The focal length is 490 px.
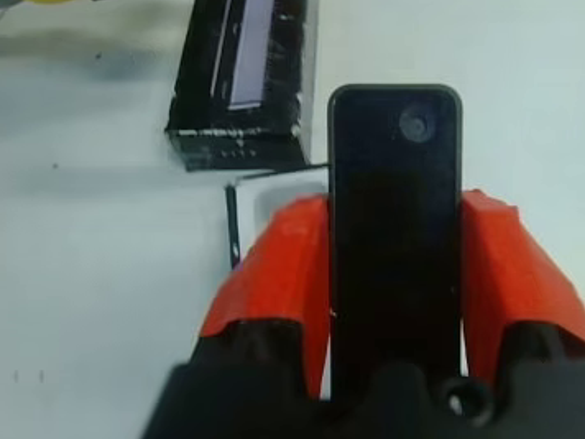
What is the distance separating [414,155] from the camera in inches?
4.11

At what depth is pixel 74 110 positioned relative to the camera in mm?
260

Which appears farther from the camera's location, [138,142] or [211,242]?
[138,142]

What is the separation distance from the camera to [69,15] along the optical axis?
0.296 m

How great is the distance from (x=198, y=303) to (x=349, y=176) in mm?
110

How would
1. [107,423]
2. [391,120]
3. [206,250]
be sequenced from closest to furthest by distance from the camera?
[391,120] < [107,423] < [206,250]

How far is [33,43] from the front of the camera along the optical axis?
28.9 centimetres

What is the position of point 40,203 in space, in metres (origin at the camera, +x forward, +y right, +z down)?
(0.236, -0.106, -0.006)

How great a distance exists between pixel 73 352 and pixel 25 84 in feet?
0.481

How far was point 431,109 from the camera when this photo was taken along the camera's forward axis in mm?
103

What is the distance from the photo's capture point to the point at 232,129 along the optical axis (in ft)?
0.675

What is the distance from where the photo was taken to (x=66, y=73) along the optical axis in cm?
27.4

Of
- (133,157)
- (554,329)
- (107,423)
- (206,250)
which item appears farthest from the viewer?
(133,157)

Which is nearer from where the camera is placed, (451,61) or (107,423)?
(107,423)

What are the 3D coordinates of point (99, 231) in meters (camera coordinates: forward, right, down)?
(0.223, -0.078, 0.005)

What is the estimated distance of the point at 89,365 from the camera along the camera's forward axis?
194 millimetres

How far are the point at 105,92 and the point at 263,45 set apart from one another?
0.282 ft

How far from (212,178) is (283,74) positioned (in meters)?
0.054

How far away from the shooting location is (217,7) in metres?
0.243

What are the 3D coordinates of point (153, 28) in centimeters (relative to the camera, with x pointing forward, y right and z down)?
(28.1, -7.0, -9.9)

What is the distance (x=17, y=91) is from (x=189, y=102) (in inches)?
4.24

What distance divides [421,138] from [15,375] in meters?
0.175
